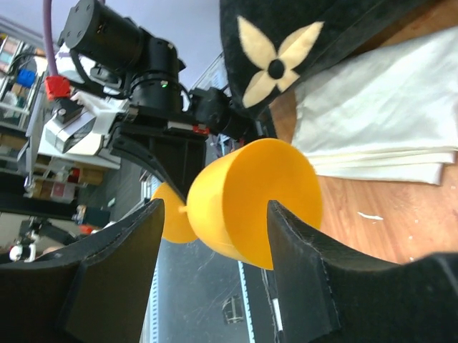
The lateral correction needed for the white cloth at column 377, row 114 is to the right.
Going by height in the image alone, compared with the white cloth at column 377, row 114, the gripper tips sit lower.
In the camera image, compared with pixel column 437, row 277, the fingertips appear higher.
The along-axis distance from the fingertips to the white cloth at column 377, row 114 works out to 9.2 in.
